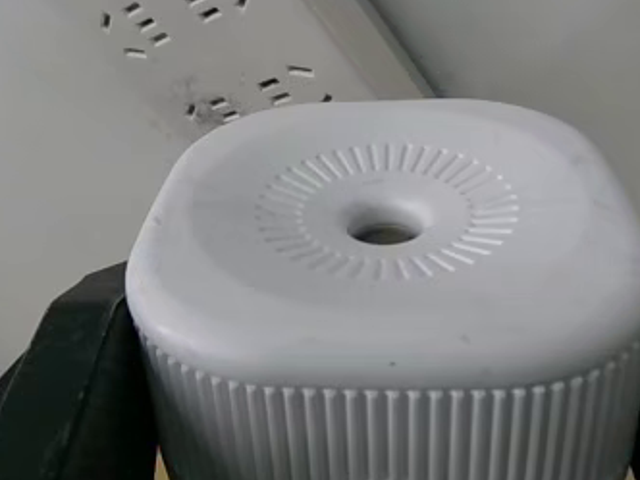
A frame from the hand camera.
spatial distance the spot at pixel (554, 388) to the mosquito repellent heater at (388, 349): 1.5 cm.
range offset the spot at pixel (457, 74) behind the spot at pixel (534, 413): 19.1 cm.
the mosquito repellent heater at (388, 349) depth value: 6.5 cm.
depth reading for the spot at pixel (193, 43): 24.0 cm.
